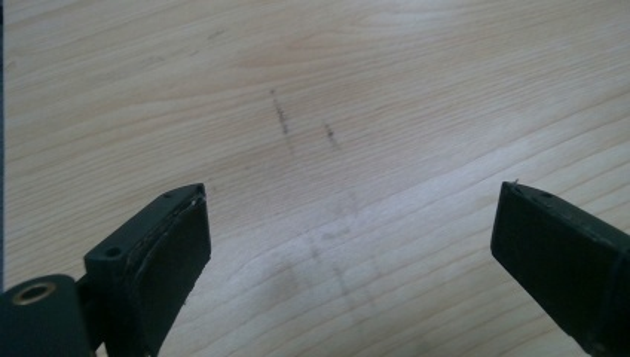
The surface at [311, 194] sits 15.3 cm from the camera.
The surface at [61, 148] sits 17.4 cm from the camera.
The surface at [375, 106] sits 16.7 cm from the camera.
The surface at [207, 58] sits 18.9 cm from the camera.
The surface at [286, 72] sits 18.1 cm from the camera.
